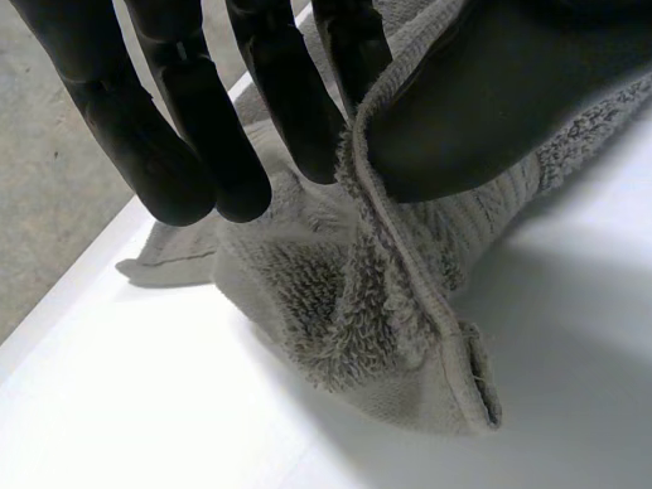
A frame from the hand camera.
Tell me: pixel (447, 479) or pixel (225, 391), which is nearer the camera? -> Pixel (447, 479).
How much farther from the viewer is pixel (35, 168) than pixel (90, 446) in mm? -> About 301 mm.
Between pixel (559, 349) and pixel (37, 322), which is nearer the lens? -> Pixel (559, 349).
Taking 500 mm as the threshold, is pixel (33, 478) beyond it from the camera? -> No.
